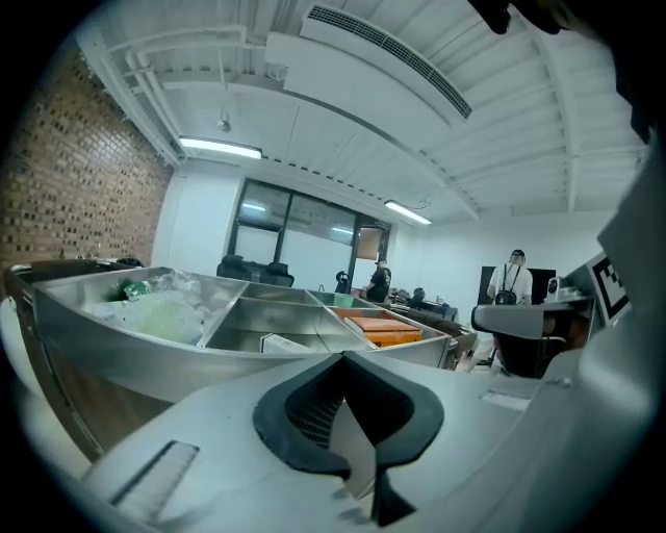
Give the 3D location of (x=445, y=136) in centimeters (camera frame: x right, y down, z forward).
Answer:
(100.4, -119.0, 101.0)

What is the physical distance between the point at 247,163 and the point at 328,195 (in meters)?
1.572

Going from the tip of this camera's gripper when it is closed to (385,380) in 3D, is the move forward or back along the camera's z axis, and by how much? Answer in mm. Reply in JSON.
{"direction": "back", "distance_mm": 49}

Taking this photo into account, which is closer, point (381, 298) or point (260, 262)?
point (260, 262)

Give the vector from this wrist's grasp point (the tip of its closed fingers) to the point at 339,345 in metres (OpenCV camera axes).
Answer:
(-0.001, 0.096, 0.170)

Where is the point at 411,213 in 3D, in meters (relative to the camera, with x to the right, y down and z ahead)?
(1.321, -0.926, 2.515)

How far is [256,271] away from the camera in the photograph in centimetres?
263.6

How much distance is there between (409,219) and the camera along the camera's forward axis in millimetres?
3522

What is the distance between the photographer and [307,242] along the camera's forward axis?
9.690 feet

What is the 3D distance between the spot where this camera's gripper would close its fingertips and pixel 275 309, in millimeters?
269

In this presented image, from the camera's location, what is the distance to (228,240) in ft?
7.692

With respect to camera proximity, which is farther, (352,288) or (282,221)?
(352,288)

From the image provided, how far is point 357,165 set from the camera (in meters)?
2.135

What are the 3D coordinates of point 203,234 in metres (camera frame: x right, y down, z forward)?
(-2.107, -0.511, 2.040)

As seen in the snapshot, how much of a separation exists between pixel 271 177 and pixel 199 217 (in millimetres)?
1396

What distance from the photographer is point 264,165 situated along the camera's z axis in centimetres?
226.5

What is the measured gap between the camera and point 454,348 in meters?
0.308

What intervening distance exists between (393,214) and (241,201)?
3165 mm

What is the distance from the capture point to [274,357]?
0.139 meters

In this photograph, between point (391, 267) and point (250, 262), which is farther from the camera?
point (391, 267)

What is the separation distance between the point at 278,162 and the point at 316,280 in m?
2.278

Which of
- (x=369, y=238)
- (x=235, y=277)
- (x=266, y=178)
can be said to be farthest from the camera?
(x=369, y=238)

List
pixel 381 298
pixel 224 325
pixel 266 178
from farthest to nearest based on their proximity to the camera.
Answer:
pixel 381 298 > pixel 266 178 > pixel 224 325

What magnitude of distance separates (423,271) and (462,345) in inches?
144.14

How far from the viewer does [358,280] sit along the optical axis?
339.9cm

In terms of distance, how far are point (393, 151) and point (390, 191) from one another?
1.009 m

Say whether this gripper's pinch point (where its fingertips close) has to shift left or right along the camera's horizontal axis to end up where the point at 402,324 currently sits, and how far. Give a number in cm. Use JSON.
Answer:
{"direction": "right", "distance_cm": 14.0}
